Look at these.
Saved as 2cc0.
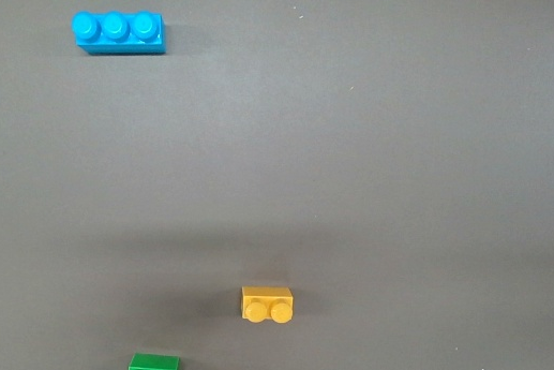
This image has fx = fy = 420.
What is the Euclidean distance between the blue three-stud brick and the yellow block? About 0.354 meters
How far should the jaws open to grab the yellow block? About 0.042 meters
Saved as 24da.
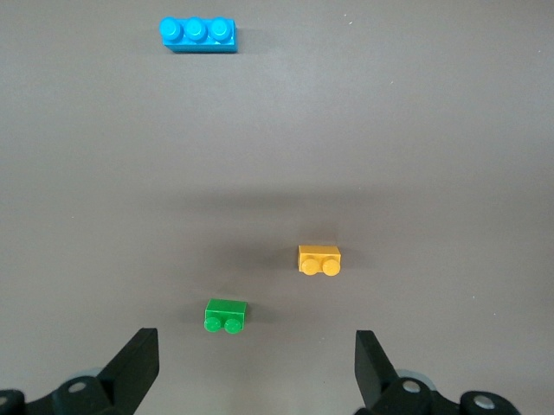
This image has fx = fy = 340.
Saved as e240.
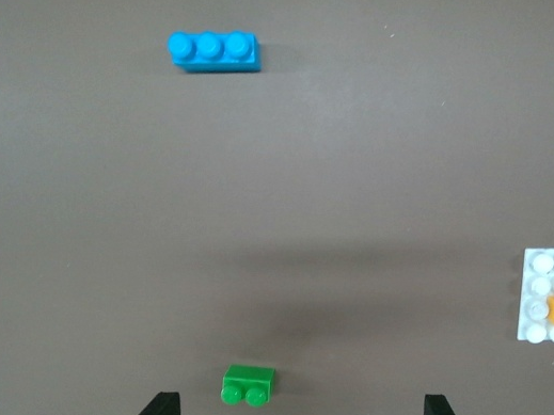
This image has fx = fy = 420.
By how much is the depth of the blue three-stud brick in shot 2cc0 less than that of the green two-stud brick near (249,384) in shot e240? 0.098 meters
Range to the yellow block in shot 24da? About 0.511 meters
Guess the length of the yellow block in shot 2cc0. About 0.064 meters
